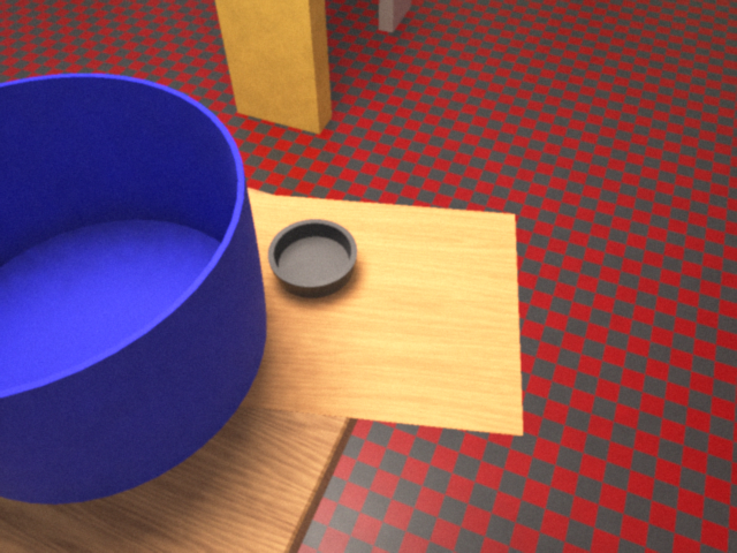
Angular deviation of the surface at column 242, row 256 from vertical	0 deg
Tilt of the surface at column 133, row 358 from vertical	0 deg
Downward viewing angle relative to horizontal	51 deg
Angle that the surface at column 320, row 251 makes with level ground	0 deg
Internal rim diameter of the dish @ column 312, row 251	6 cm
